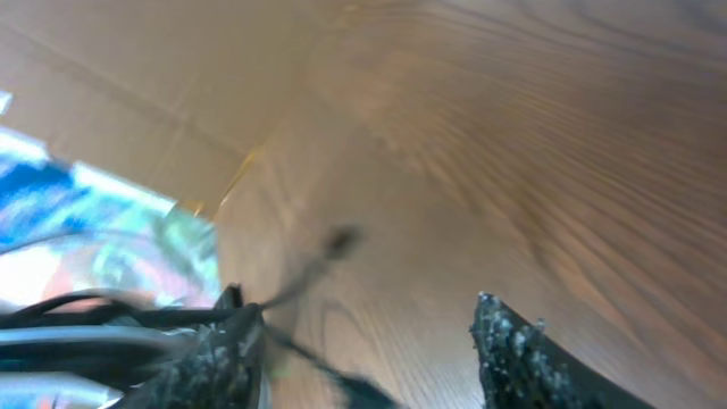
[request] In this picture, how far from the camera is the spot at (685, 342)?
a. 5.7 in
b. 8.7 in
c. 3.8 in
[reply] b.
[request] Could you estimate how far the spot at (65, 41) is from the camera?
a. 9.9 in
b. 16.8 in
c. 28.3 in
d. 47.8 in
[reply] c.
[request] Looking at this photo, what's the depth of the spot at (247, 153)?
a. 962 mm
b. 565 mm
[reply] a.
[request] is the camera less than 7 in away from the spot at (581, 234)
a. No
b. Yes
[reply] a.
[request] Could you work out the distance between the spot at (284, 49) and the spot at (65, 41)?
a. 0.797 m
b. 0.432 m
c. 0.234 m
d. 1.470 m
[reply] b.
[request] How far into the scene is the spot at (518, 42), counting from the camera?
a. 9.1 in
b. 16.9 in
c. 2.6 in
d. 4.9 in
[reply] b.
